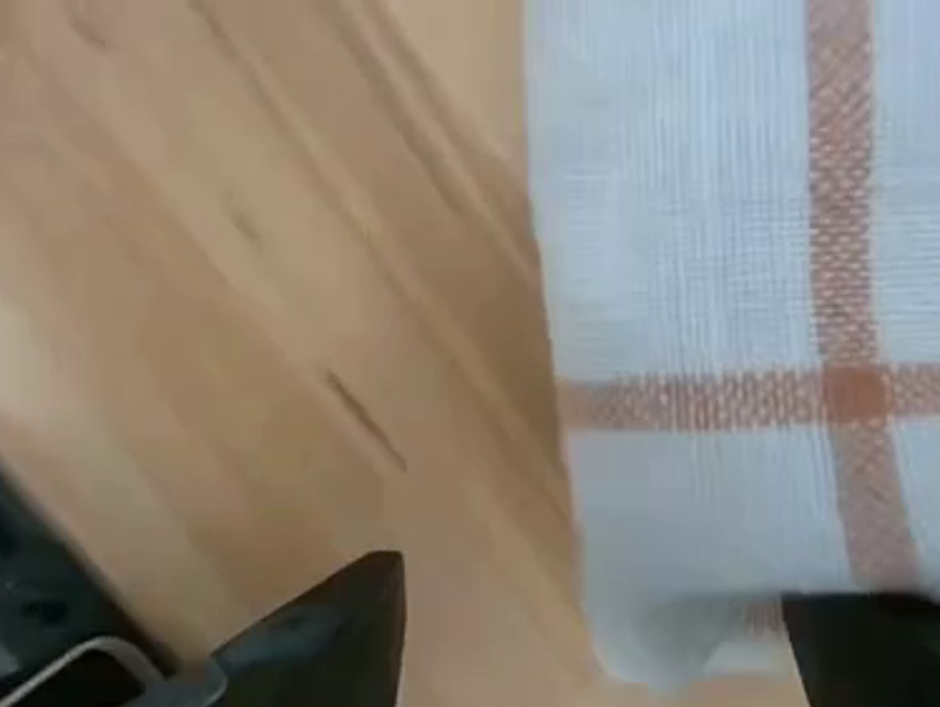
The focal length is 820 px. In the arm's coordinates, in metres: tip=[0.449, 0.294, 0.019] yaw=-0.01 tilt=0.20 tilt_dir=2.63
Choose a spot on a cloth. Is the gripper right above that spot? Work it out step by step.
Cloth: at (938, 222)
Where the gripper would land: (601, 589)
Error right in the picture ≈ 0.033 m
Error up in the picture ≈ 0.047 m
Picture right, in the arm's axes = (cos(yaw), sin(yaw)) = (cos(-0.01), sin(-0.01)) = (1.000, -0.010)
Picture up, in the arm's axes = (-sin(yaw), cos(yaw)) = (0.010, 1.000)
Move = error right × picture right + error up × picture up = 0.033 × (1.000, -0.010) + 0.047 × (0.010, 1.000) = (0.033, 0.047) m
Goal = tip + move = (0.449, 0.294) + (0.033, 0.047) = (0.482, 0.341) m
Distance to move = √(0.033² + 0.047²) = 0.057 m
Lined up (within 0.02 m)? 0.057 ≥ 0.02, so no
